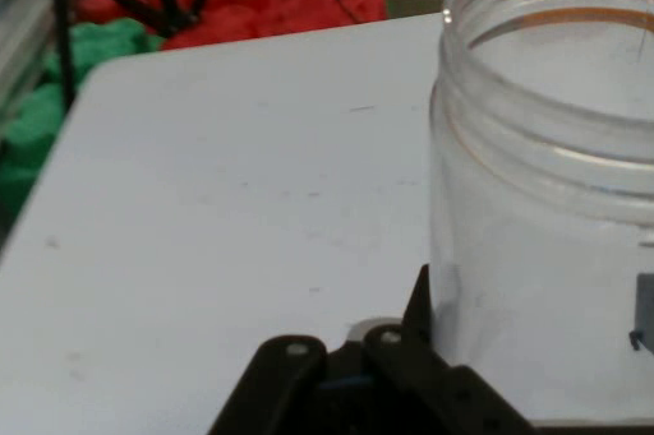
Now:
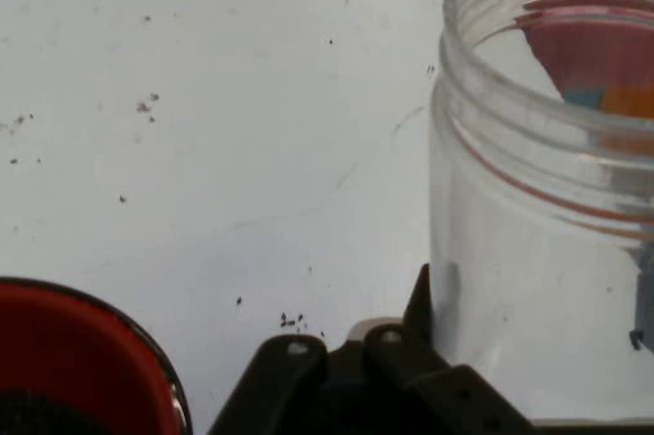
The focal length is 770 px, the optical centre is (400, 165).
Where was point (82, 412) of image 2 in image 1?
out of view
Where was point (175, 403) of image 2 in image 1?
out of view
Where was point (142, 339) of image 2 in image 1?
out of view
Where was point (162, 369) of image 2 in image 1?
out of view
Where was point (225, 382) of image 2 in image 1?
out of view
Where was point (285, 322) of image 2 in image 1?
out of view
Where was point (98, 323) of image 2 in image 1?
out of view
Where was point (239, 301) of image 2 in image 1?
out of view
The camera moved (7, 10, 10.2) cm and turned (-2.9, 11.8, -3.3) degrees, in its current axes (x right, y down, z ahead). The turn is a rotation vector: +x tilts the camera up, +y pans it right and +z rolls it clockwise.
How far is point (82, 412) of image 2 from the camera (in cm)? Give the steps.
In image 1: out of view, so can't triangulate
Depth by eye ~ 27.2 cm
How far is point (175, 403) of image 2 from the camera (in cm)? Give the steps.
In image 1: out of view, so can't triangulate
Depth by eye ~ 23.1 cm
